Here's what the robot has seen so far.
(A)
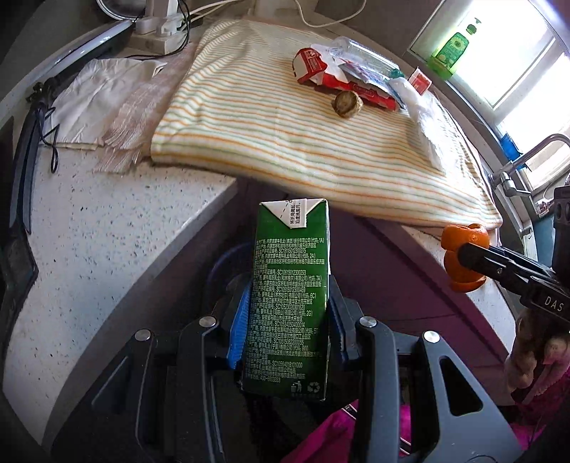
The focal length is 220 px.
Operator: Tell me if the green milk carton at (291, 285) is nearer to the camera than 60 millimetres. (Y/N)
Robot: N
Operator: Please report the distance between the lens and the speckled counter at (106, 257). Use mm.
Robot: 123 millimetres
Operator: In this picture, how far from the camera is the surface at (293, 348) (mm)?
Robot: 86 millimetres
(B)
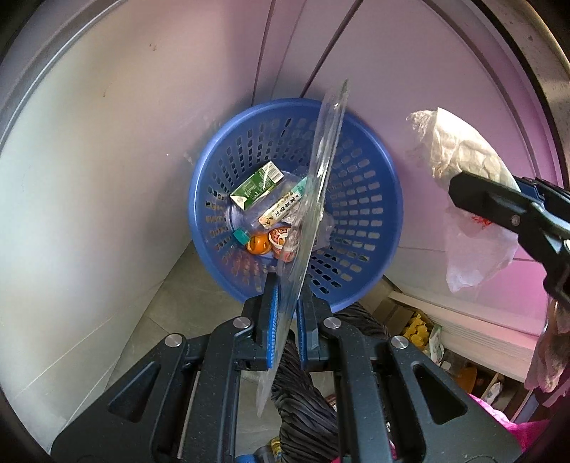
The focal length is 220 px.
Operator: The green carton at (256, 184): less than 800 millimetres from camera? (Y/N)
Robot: Y
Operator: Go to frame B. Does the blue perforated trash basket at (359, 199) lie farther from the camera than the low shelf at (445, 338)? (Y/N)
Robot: N
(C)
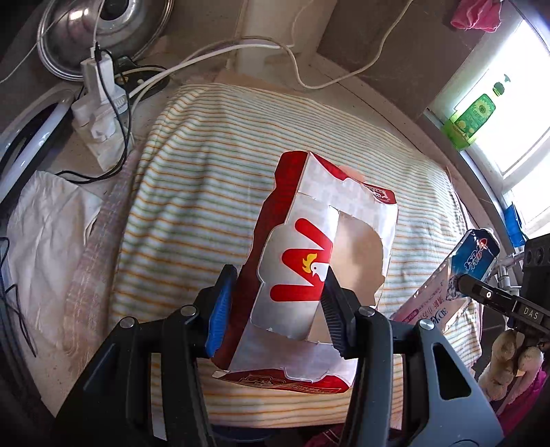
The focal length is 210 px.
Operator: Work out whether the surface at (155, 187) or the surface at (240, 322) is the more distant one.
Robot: the surface at (155, 187)
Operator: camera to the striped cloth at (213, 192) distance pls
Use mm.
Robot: 197 millimetres
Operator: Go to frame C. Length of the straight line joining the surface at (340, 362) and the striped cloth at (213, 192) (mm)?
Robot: 174 millimetres
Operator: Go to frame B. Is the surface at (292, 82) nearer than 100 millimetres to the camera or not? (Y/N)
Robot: N
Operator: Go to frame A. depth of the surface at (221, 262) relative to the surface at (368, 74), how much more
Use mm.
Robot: 136 millimetres
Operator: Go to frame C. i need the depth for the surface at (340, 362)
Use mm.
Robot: 90 millimetres
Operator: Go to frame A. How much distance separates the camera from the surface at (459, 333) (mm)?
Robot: 288 millimetres
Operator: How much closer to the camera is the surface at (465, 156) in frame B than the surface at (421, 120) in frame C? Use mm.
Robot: 309 millimetres
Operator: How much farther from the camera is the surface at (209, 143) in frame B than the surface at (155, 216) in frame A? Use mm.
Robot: 66 millimetres
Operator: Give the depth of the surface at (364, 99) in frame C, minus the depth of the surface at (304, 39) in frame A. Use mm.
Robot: 123 millimetres
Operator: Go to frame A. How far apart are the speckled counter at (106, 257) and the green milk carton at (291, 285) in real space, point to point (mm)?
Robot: 138 millimetres
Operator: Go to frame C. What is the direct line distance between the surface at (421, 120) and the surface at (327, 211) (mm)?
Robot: 505 millimetres
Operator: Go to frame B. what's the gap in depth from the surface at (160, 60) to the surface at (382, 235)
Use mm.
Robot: 183 millimetres
